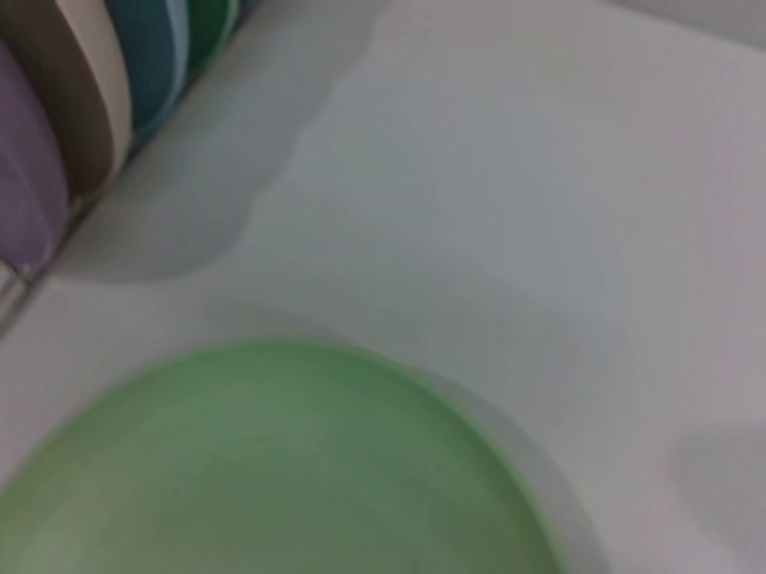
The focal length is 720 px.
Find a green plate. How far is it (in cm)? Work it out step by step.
Position in the image: (275, 457)
Edge pixels: (34, 457), (498, 457)
Size in the image = 498 − 34 = 464 px
Actual size ≈ 15.5 cm
Distance = focal length × actual size ÷ size in the image = 720 × 15.5 ÷ 464 = 24.1 cm
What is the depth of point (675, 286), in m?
0.268
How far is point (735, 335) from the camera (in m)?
0.257
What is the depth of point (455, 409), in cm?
24.7
